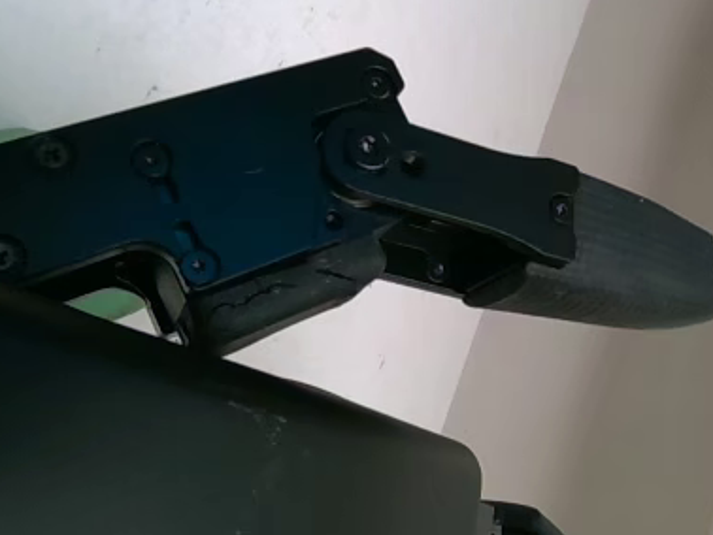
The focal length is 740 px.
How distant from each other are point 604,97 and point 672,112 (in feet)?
0.260

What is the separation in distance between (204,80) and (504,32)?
14.17 inches

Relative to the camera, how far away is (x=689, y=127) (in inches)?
31.01

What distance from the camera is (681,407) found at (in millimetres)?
699

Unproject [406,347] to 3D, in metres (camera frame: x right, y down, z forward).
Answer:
(0.039, 0.062, 0.572)

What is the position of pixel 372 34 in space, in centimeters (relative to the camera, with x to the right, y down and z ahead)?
(0.9, -12.8, 40.8)

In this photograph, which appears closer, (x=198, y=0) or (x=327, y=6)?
(x=198, y=0)

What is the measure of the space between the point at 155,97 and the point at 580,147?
0.589m

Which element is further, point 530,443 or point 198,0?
point 530,443

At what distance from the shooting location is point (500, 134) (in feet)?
2.125

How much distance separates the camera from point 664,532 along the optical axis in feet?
2.193

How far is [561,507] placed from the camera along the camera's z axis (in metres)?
0.686

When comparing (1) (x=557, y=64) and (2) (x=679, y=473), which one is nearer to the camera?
(2) (x=679, y=473)

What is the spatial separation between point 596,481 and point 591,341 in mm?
134

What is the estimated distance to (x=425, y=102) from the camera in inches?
19.32

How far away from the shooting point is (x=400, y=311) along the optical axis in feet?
1.798

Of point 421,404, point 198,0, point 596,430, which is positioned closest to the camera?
point 198,0

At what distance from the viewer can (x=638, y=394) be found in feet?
2.318

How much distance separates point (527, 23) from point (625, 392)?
0.362m

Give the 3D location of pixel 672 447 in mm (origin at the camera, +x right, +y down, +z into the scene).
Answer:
(304, 173, 689)

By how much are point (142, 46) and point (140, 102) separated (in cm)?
2.0

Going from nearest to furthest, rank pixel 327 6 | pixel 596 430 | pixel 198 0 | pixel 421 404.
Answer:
pixel 198 0 < pixel 327 6 < pixel 421 404 < pixel 596 430

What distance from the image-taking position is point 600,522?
26.72 inches
